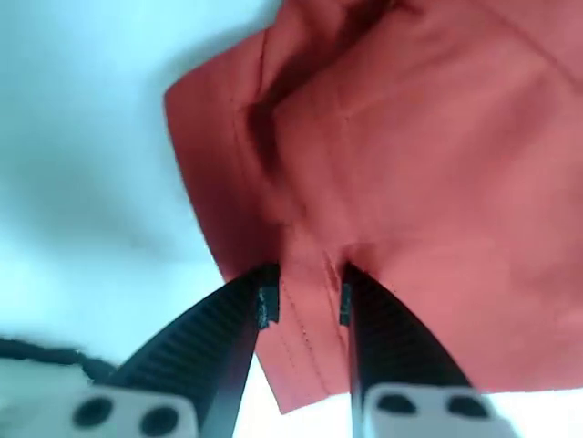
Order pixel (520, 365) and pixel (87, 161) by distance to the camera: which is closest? Pixel (87, 161).
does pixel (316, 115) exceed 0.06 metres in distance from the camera Yep.
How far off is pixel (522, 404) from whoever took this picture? Approximately 0.163 metres.
